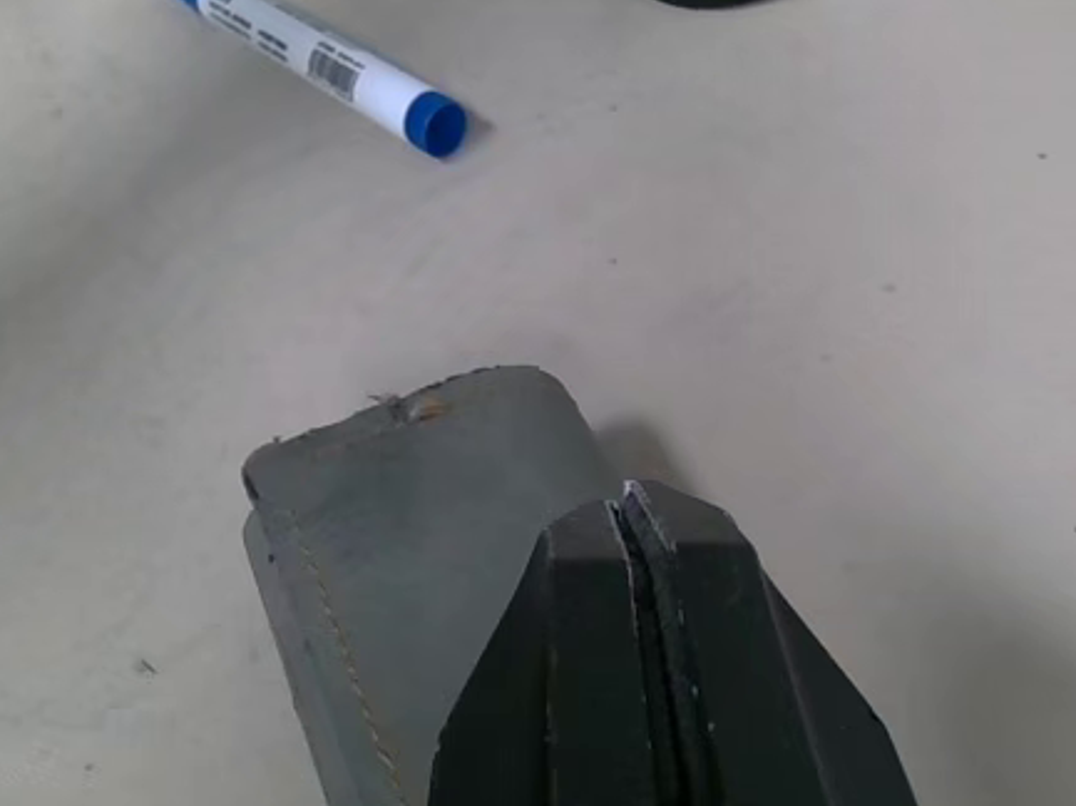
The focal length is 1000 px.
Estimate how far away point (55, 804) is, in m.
0.175
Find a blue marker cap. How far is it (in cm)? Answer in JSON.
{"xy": [436, 123], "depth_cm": 22.0}
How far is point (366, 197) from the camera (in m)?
0.232
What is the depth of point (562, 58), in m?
0.240
